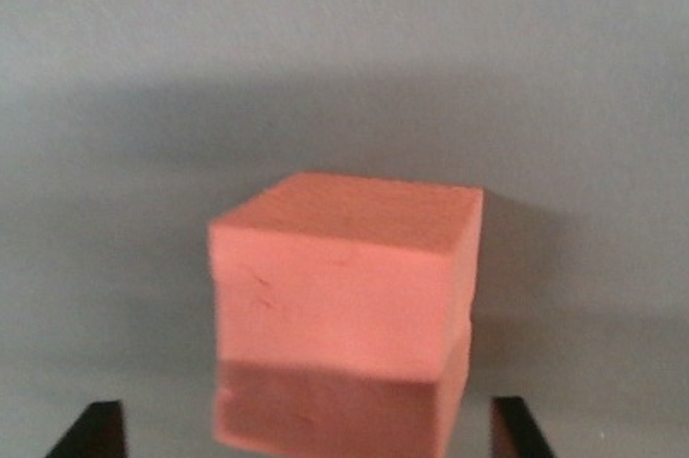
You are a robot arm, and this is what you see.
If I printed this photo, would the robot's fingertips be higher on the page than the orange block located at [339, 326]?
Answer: no
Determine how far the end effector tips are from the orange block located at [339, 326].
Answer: 3.1 cm
